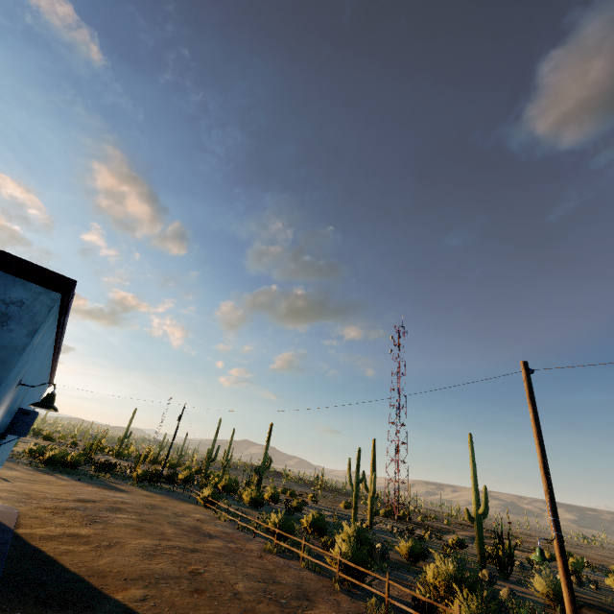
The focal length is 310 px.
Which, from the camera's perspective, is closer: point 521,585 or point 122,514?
point 122,514

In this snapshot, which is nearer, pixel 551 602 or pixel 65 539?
pixel 65 539

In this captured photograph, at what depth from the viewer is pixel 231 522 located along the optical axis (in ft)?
72.0

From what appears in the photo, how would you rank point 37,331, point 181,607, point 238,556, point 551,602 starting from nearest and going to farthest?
point 37,331
point 181,607
point 238,556
point 551,602

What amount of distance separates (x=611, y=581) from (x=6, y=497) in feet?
183

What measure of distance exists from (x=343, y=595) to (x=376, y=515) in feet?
229

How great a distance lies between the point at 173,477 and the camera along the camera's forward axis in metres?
37.9

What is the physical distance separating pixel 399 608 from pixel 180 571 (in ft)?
25.9

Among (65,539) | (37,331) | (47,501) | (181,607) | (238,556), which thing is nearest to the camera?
(37,331)

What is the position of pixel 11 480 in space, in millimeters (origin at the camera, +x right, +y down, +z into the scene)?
(-18905, 11061, 19609)

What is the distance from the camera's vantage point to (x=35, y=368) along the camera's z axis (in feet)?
20.7

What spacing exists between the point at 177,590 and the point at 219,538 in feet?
28.9

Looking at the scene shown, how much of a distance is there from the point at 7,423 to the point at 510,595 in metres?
23.7

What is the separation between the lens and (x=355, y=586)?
12477 millimetres

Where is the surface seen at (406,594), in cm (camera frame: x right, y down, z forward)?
(430, 1243, 1328)

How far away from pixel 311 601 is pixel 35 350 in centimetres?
1065

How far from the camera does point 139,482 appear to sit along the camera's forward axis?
31.5m

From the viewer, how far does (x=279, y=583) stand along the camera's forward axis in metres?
10.5

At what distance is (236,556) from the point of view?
12.6m

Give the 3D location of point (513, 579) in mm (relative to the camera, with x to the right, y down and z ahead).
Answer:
(16783, 22157, 24922)

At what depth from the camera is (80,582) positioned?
24.5 ft

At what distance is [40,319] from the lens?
4.42 m

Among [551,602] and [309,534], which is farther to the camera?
[309,534]
